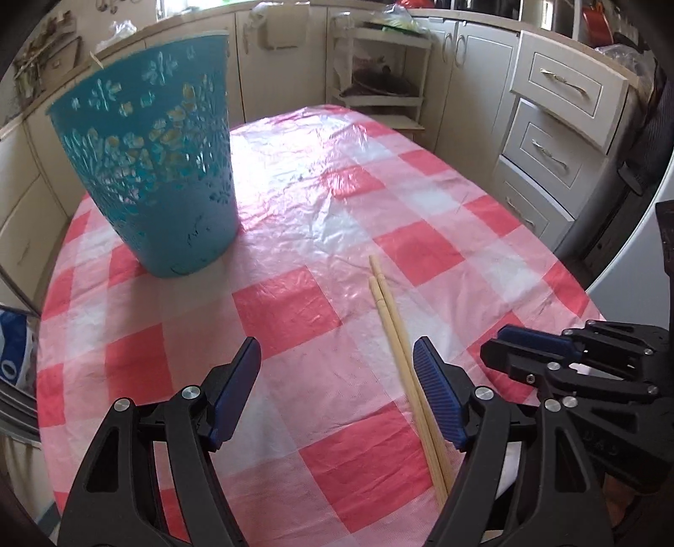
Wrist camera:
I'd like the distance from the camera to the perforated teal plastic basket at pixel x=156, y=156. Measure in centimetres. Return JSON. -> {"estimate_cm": 9.9}
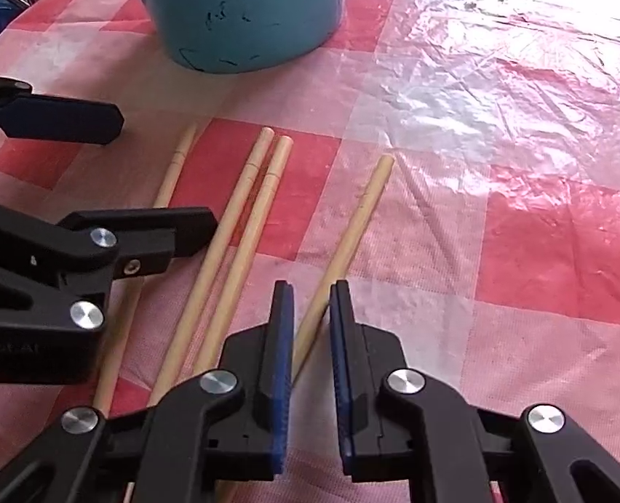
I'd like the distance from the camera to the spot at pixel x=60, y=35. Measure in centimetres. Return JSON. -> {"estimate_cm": 23.7}
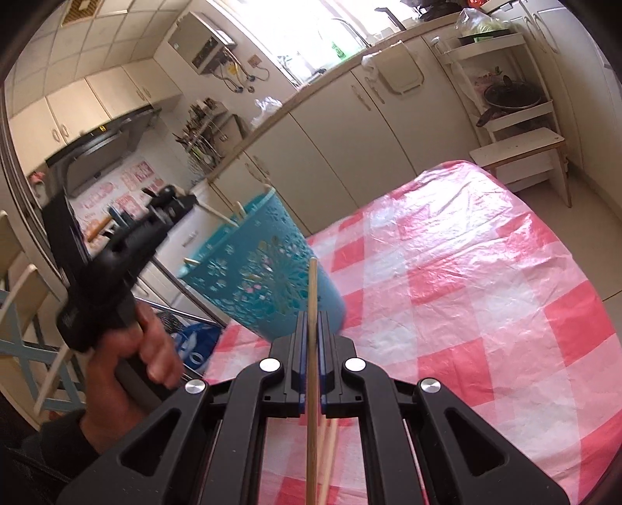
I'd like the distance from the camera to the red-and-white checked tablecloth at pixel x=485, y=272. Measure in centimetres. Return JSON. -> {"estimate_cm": 18.2}
